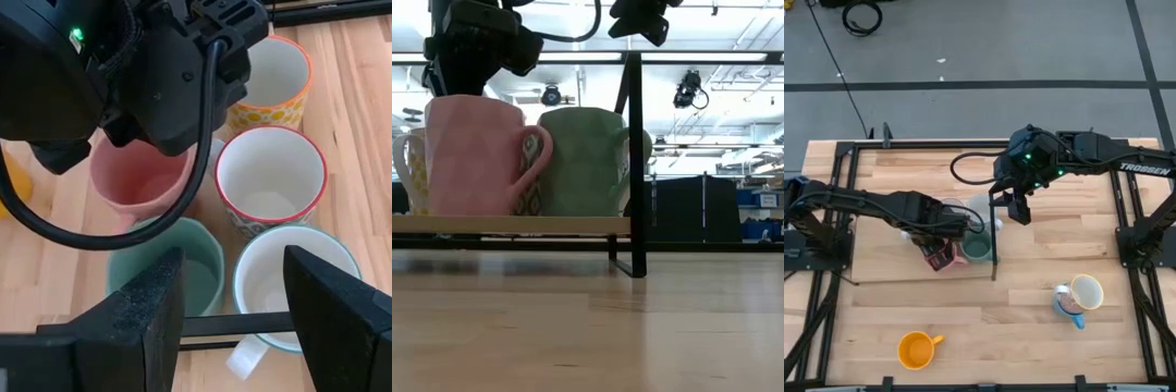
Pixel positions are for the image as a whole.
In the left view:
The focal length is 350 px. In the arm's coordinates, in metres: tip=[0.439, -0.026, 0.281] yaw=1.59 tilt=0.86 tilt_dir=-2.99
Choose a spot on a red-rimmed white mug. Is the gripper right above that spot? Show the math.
Red-rimmed white mug: at (270, 180)
Spot straight below the gripper: (249, 316)
Offset right in the image: about 0.025 m
Offset up in the image: about 0.145 m
Image right, in the arm's axes = (cos(yaw), sin(yaw)) = (cos(1.59), sin(1.59)) = (-0.019, 1.000)
Image up, in the arm's axes = (-sin(yaw), cos(yaw)) = (-1.000, -0.019)
Move = offset right * image right + offset up * image up = 0.025 * (-0.019, 1.000) + 0.145 * (-1.000, -0.019) = (-0.145, 0.022) m
New position = tip + move = (0.439, -0.026) + (-0.145, 0.022) = (0.294, -0.004) m
Distance to move = sqrt((-0.145)^2 + 0.022^2) = 0.147 m
Lined up (within 0.02 m)? 0.147 >= 0.02, so no
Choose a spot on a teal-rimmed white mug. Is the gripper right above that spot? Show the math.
Teal-rimmed white mug: at (264, 272)
Spot straight below the gripper: (249, 316)
Offset right in the image: about 0.012 m
Offset up in the image: about 0.036 m
Image right, in the arm's axes = (cos(yaw), sin(yaw)) = (cos(1.59), sin(1.59)) = (-0.019, 1.000)
Image up, in the arm's axes = (-sin(yaw), cos(yaw)) = (-1.000, -0.019)
Move = offset right * image right + offset up * image up = 0.012 * (-0.019, 1.000) + 0.036 * (-1.000, -0.019) = (-0.036, 0.011) m
New position = tip + move = (0.439, -0.026) + (-0.036, 0.011) = (0.403, -0.015) m
Distance to move = sqrt((-0.036)^2 + 0.011^2) = 0.038 m
Lined up (within 0.02 m)? 0.038 >= 0.02, so no
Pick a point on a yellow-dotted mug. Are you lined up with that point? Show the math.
Yellow-dotted mug: at (268, 87)
Spot straight below the gripper: (249, 316)
Offset right in the image: about 0.029 m
Offset up in the image: about 0.229 m
Image right, in the arm's axes = (cos(yaw), sin(yaw)) = (cos(1.59), sin(1.59)) = (-0.019, 1.000)
Image up, in the arm's axes = (-sin(yaw), cos(yaw)) = (-1.000, -0.019)
Move = offset right * image right + offset up * image up = 0.029 * (-0.019, 1.000) + 0.229 * (-1.000, -0.019) = (-0.230, 0.025) m
New position = tip + move = (0.439, -0.026) + (-0.230, 0.025) = (0.209, -0.001) m
Distance to move = sqrt((-0.230)^2 + 0.025^2) = 0.231 m
Lined up (within 0.02 m)? 0.231 >= 0.02, so no
